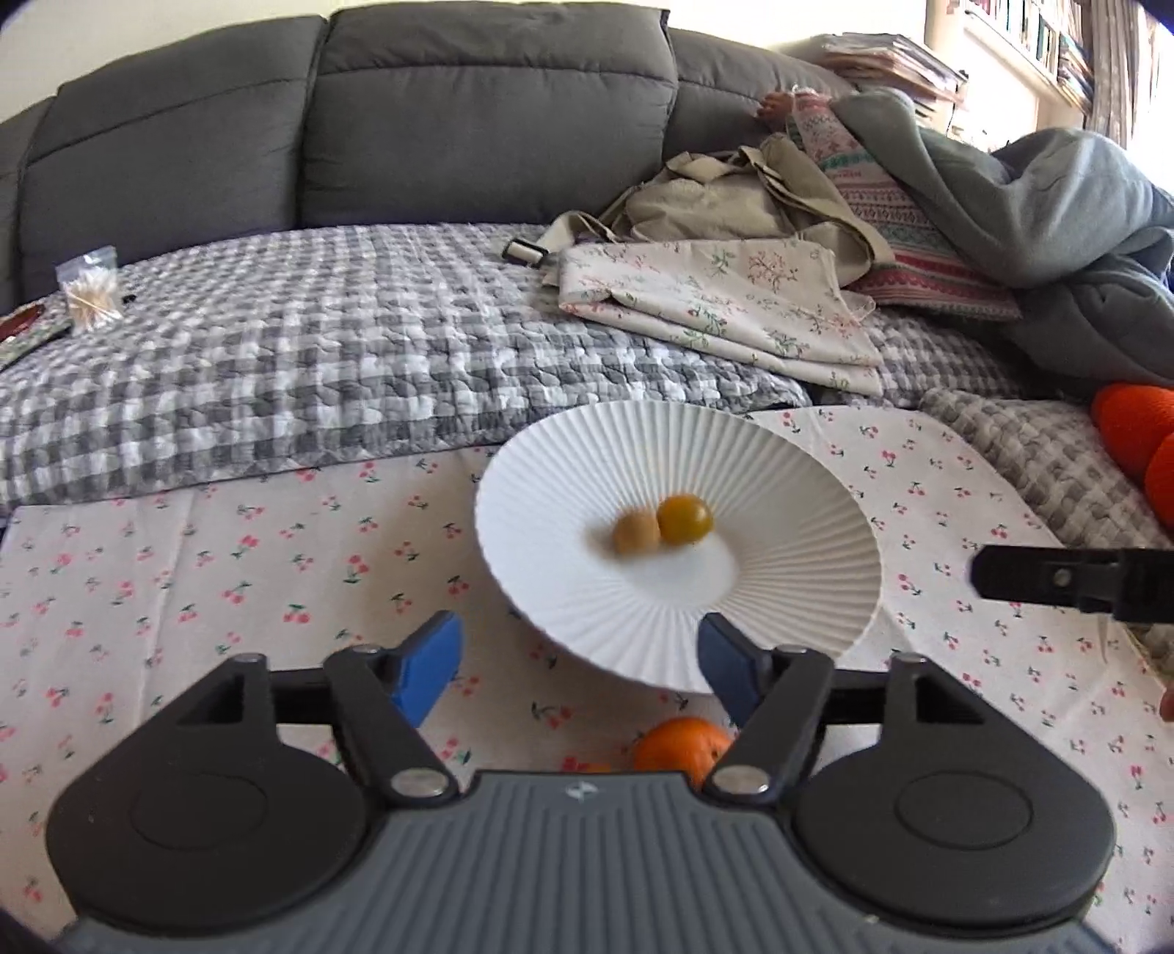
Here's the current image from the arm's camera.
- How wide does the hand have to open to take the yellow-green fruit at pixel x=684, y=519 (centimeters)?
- 3.1 centimeters
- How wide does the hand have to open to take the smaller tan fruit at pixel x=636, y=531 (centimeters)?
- 2.7 centimeters
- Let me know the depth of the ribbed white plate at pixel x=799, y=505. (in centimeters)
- 30.9 centimeters
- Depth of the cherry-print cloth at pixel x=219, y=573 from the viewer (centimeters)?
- 26.0 centimeters
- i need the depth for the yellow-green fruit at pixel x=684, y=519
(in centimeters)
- 29.4 centimeters
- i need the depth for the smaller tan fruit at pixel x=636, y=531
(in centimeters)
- 29.7 centimeters
